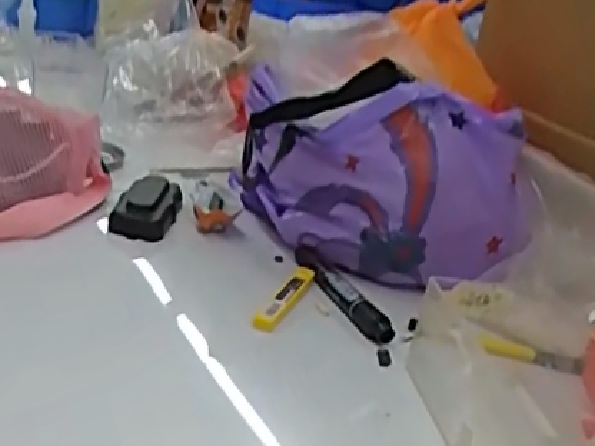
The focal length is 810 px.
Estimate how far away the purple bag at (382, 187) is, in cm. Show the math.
Edge pixels: (239, 194), (528, 194)
True size ≈ 24.3 cm
Size in the image = 528 − 239 = 289 px
Distance = focal length × true size / size in the image = 810 × 24.3 / 289 = 68.1 cm
